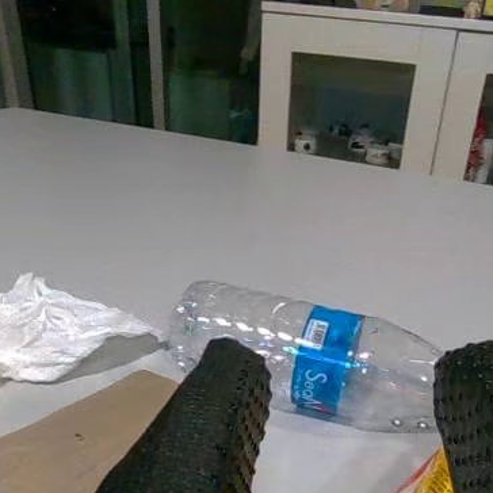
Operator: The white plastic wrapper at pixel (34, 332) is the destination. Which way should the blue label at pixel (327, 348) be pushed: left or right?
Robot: left
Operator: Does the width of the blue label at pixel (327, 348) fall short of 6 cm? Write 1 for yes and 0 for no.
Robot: 1
